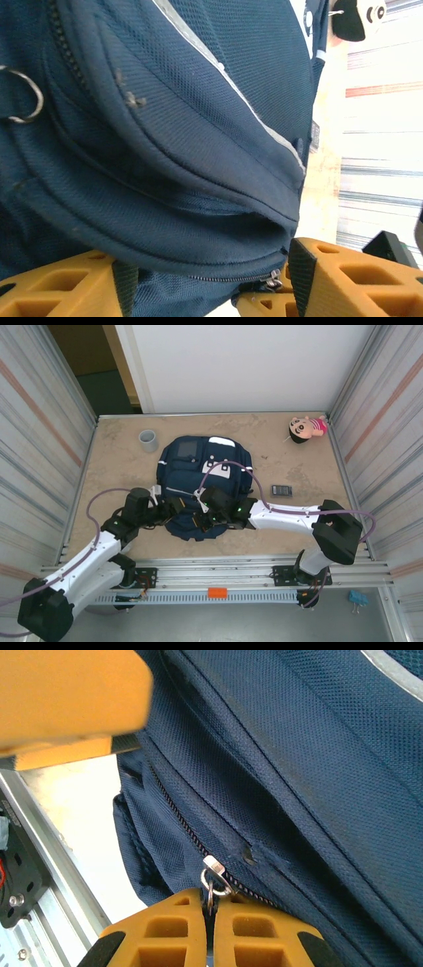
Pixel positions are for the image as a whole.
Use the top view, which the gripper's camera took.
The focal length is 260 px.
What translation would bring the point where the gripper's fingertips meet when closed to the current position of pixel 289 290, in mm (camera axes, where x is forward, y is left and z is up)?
(47, -44, -39)

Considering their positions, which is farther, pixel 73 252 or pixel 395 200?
pixel 395 200

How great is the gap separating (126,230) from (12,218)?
0.103 feet

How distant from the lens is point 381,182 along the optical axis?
66.4 centimetres

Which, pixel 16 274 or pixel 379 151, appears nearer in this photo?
pixel 16 274

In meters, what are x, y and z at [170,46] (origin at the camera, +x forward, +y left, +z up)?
(0.069, 0.010, 0.030)

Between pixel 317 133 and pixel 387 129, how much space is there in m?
0.30

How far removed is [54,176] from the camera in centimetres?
6.2

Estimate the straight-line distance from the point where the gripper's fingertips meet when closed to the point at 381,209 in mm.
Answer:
727

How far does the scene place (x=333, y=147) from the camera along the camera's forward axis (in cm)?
62.1

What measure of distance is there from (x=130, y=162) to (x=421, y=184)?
76.5cm

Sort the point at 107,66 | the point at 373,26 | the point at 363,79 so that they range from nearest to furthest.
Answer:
the point at 107,66 < the point at 373,26 < the point at 363,79

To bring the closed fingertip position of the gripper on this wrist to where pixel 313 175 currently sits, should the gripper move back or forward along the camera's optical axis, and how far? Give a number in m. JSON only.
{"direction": "forward", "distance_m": 0.417}

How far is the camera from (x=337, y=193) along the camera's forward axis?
667mm

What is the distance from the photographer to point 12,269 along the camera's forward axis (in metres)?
0.07

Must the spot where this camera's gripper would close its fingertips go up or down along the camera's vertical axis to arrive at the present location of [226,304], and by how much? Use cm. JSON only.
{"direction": "down", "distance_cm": 13.6}

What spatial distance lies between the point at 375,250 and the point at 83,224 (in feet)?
0.57

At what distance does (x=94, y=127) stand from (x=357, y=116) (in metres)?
0.80

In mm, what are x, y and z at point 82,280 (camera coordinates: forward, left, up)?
(67, 33, -33)

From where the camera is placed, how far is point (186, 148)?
7.5 centimetres

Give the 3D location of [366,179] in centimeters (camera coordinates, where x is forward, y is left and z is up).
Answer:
(68.7, -42.4, -6.0)

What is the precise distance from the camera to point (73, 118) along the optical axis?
0.06 metres

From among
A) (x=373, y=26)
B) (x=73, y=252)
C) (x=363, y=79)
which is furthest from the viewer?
(x=363, y=79)

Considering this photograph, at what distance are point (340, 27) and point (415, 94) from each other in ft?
0.92

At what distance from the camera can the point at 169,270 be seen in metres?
0.08

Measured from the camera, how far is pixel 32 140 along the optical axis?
0.200 ft
